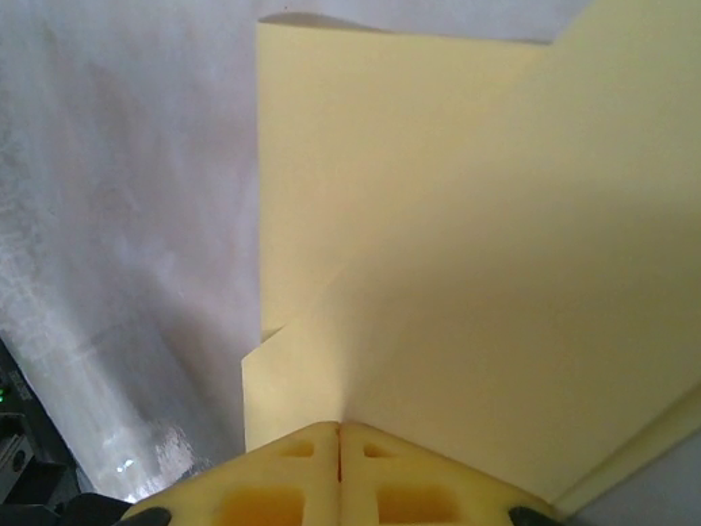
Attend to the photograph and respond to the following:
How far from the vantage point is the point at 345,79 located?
70mm

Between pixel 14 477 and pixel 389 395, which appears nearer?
pixel 389 395

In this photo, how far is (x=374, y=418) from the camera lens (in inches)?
3.39

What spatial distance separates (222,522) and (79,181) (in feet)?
0.442

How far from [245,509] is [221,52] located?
7.2 cm

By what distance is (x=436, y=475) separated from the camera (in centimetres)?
7.3

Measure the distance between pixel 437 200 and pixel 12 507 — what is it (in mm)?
131

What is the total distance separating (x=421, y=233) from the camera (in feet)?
0.223

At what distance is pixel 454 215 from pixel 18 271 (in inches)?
11.85

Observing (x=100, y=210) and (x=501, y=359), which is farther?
(x=100, y=210)

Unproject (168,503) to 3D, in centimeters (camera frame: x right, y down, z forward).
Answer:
(-2.2, 3.0, 6.5)

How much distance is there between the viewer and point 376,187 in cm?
7.1

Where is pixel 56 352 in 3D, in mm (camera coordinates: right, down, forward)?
(-154, 47, 274)

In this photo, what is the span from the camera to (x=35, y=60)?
164 millimetres

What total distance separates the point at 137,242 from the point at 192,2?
0.237 feet

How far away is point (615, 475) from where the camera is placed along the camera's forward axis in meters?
0.058

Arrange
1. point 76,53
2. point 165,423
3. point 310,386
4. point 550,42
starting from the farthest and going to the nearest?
1. point 165,423
2. point 76,53
3. point 310,386
4. point 550,42

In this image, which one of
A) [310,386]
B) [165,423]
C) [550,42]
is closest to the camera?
[550,42]

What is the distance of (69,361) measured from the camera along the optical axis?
254 mm

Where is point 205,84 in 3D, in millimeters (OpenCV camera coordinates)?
(-27, -33, 95)

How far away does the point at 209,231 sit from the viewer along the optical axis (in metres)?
0.111

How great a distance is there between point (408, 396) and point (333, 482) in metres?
0.016

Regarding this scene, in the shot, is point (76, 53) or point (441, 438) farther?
point (76, 53)
